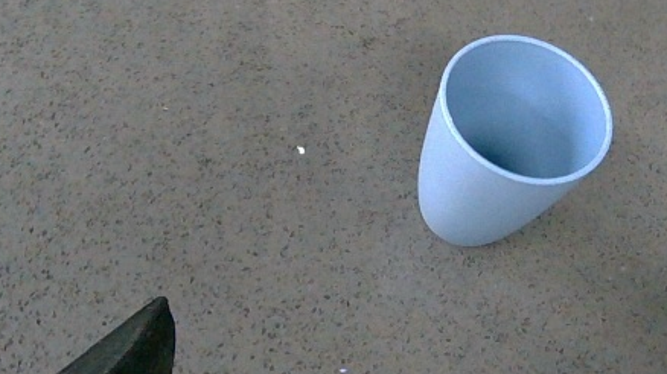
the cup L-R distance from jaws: 74 mm right
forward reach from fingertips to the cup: 220 mm
